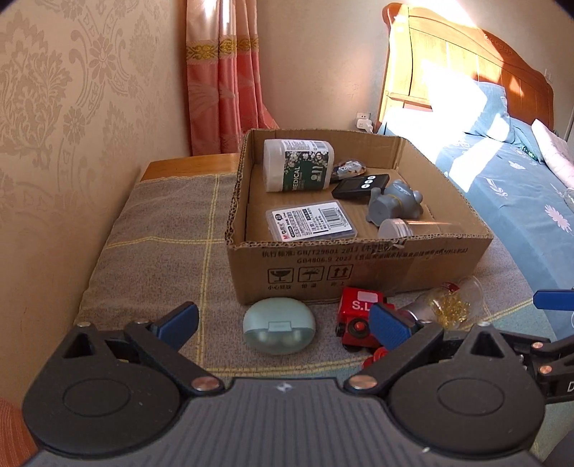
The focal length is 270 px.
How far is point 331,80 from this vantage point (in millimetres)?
1231

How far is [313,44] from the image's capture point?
1080 mm

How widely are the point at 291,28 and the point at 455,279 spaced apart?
1.34 m

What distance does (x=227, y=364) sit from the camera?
0.20 metres

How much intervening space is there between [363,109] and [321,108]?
0.834 ft

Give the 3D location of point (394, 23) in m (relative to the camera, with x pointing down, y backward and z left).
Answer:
(-1.078, -0.908, -0.551)

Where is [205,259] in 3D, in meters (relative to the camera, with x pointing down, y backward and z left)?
(0.019, -0.276, 0.082)

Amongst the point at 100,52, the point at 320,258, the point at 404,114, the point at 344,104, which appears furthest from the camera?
the point at 344,104

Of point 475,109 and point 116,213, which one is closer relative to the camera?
point 116,213

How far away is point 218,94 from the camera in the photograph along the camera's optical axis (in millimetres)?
731

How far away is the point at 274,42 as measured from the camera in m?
1.05

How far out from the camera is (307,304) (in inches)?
9.49

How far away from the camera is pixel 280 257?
195 millimetres

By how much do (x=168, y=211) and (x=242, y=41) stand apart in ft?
2.57

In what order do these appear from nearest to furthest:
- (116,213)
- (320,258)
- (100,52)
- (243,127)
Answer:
(320,258)
(100,52)
(116,213)
(243,127)

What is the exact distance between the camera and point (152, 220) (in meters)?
0.31

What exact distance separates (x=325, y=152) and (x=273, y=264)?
177 mm

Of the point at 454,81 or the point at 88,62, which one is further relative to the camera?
the point at 454,81

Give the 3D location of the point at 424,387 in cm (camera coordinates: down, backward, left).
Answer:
(3.5, -5.0, -3.4)

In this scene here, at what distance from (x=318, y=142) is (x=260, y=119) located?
2.802ft

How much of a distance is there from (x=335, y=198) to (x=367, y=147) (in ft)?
0.41

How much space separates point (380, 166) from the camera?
41.8 cm

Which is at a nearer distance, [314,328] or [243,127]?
[314,328]
